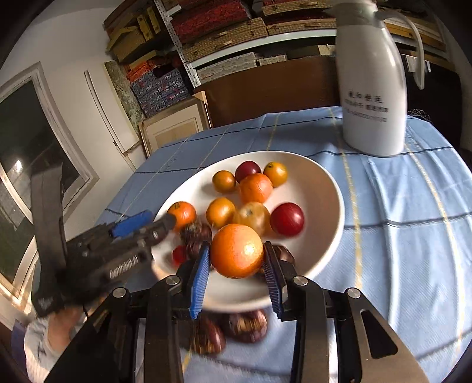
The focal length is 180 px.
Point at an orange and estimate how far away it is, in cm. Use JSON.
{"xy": [237, 250], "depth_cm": 10.3}
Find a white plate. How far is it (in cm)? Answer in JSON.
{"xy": [324, 236], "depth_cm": 16.6}
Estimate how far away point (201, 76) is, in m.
0.986
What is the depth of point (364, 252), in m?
0.156
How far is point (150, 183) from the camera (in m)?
0.450
